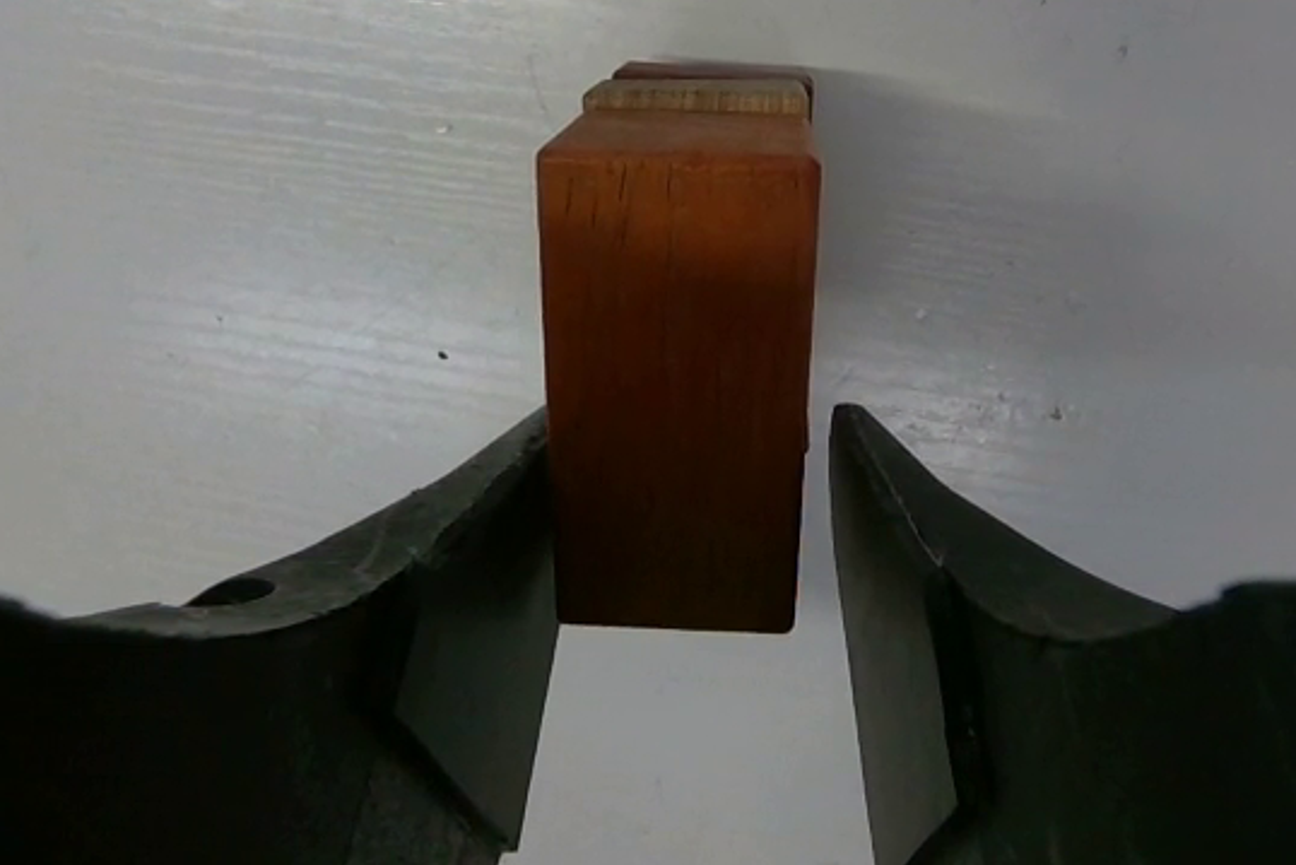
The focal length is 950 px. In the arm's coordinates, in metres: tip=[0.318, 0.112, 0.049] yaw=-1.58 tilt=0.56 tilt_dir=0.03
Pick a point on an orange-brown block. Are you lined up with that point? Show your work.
Orange-brown block: at (678, 213)
Spot straight below the gripper: (702, 425)
Error right in the image ≈ 0.001 m
Error up in the image ≈ 0.043 m
Image right, in the arm's axes = (cos(yaw), sin(yaw)) = (cos(-1.58), sin(-1.58)) = (-0.009, -1.000)
Image up, in the arm's axes = (-sin(yaw), cos(yaw)) = (1.000, -0.009)
Move = error right × image right + error up × image up = 0.001 × (-0.009, -1.000) + 0.043 × (1.000, -0.009) = (0.043, -0.001) m
Goal = tip + move = (0.318, 0.112) + (0.043, -0.001) = (0.361, 0.111) m
Length of the move = √(0.043² + (-0.001)²) = 0.043 m
Lined up (within 0.02 m)? 0.043 ≥ 0.02, so no
